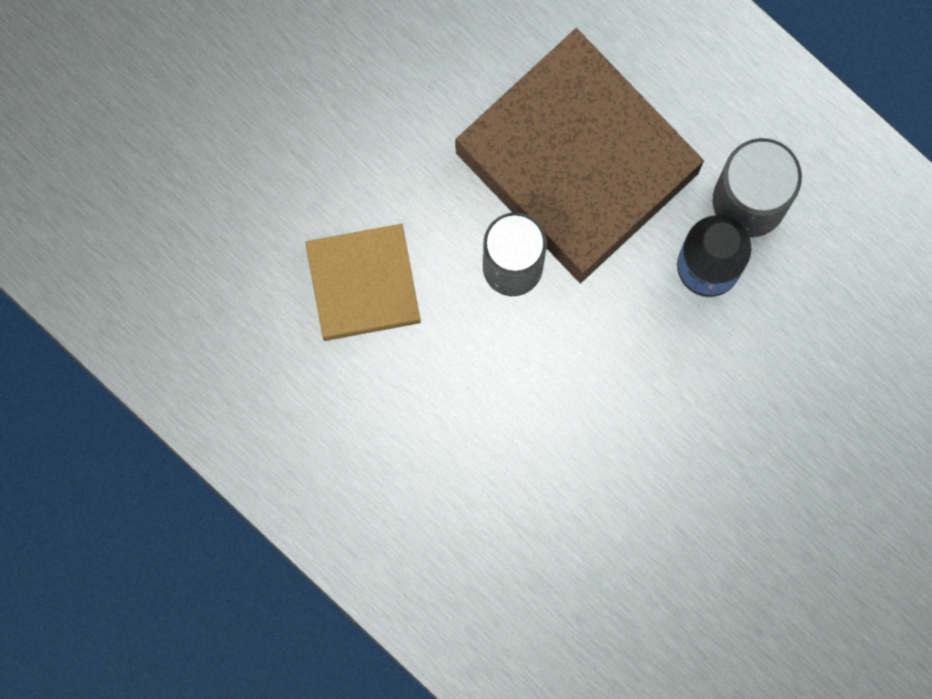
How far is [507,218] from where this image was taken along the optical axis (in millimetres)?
2518

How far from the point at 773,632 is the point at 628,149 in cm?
43.2

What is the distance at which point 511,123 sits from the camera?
8.517ft

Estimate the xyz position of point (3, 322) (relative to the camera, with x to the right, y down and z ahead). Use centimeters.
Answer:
(-53.3, -3.1, 349.9)

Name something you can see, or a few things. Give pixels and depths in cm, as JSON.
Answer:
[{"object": "box", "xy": [579, 154], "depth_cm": 259.3}, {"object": "bottle", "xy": [714, 256], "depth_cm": 251.4}]

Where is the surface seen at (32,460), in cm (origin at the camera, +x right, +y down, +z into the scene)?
(-49.7, 12.7, 347.9)

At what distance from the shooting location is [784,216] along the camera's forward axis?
8.535ft

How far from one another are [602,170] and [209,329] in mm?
368

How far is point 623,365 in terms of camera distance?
2.638m

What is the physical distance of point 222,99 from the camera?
2667 mm

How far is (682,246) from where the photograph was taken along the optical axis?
2606 mm

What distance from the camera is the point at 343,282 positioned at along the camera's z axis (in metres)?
2.620

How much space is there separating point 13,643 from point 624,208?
117.4 centimetres

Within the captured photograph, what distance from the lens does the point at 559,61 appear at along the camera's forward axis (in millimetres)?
2603

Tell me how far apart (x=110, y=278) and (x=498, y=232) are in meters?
0.363
